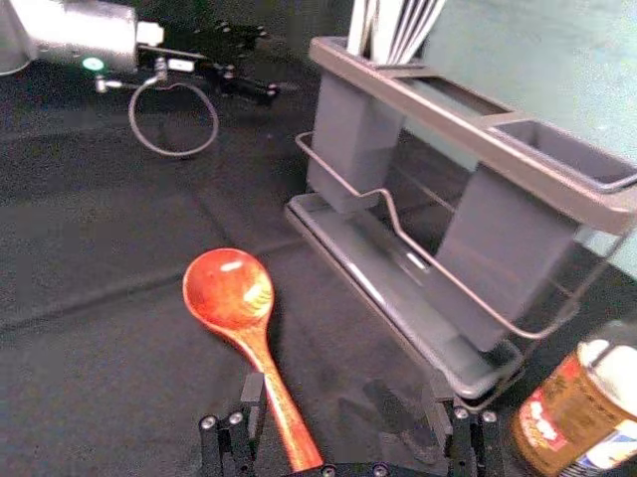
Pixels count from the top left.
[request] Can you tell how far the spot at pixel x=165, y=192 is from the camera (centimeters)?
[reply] 37.9
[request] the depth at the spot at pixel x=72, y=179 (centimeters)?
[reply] 36.9
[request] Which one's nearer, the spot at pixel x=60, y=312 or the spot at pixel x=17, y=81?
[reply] spot at pixel x=60, y=312
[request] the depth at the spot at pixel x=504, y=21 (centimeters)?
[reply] 72.3
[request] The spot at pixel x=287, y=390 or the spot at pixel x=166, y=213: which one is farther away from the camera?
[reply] spot at pixel x=166, y=213
